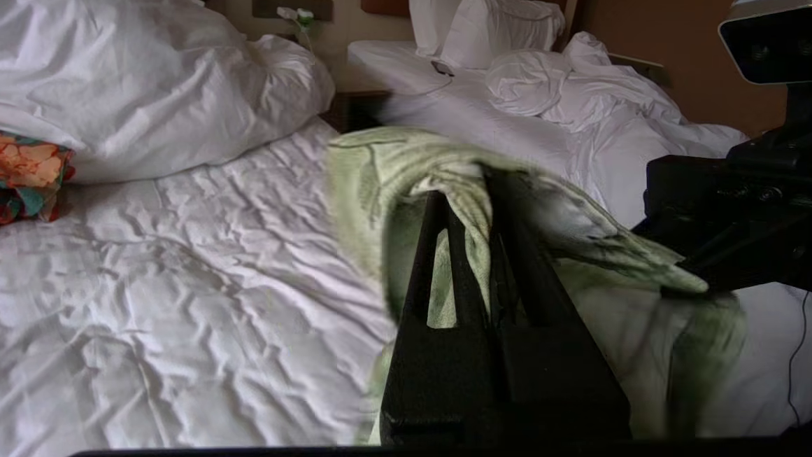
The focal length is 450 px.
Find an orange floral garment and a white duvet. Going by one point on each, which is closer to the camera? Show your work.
Orange floral garment: pixel (17, 173), depth ~ 66.9 cm
White duvet: pixel (119, 72), depth ~ 78.4 cm
Depths: 66.9 < 78.4
Answer: orange floral garment
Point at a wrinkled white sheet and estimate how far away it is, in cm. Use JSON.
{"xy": [154, 289], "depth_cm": 63.4}
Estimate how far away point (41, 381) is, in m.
0.500
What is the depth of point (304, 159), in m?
1.028
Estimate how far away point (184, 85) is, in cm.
85.8
